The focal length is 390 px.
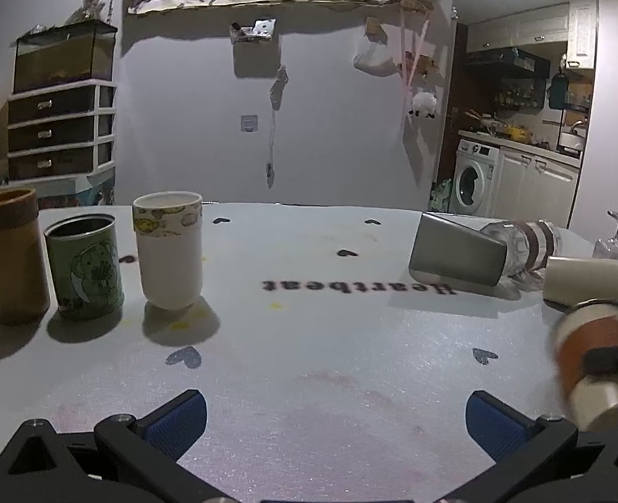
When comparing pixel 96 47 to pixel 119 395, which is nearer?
pixel 119 395

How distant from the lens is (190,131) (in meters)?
1.18

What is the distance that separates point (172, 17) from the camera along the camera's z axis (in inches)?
40.42

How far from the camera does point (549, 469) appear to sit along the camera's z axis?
65 millimetres

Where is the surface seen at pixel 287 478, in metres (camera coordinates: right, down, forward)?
(-0.013, 0.118, 0.181)

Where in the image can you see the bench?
(337,339)

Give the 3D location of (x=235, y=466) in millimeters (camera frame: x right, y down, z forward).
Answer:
(-41, 114, 186)

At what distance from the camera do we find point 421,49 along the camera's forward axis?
3.704 ft

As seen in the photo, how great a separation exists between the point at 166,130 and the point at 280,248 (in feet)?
2.89

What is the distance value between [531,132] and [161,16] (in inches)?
109.24

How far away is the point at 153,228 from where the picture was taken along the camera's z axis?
299 millimetres

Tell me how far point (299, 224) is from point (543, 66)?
2921 mm

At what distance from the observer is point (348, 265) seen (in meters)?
0.46

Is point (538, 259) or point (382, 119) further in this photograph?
point (382, 119)

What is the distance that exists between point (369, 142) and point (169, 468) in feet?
4.15

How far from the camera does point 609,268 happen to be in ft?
1.13

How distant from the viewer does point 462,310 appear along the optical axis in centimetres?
37.2

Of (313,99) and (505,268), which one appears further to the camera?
(313,99)
